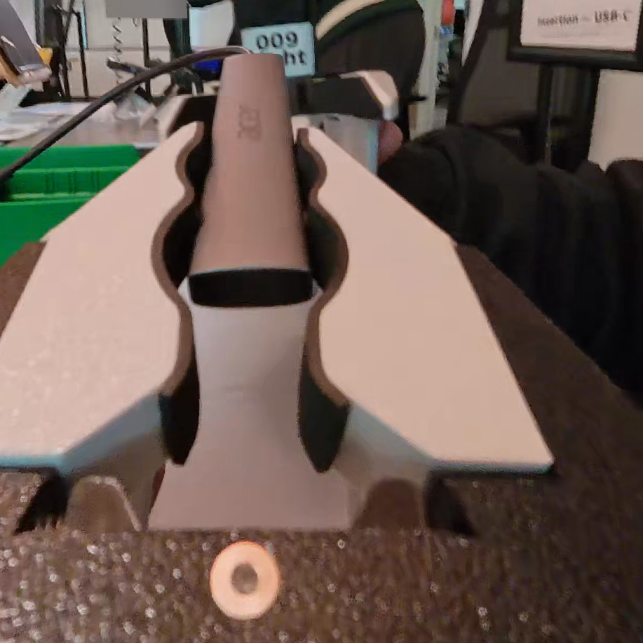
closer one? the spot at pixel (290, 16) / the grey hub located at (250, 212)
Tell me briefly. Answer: The grey hub located at (250, 212), by the look of it.
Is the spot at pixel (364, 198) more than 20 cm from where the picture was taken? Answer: nope
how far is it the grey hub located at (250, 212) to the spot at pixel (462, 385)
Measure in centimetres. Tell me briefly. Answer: ~5.0 cm
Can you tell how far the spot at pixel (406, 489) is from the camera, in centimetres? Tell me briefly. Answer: Estimated at 6.8 cm.
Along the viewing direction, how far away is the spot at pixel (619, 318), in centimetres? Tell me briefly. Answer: The spot at pixel (619, 318) sits about 37.1 cm away.
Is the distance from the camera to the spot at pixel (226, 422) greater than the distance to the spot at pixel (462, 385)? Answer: yep
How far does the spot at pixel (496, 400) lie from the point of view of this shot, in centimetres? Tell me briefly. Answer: Looks like 7.8 cm.
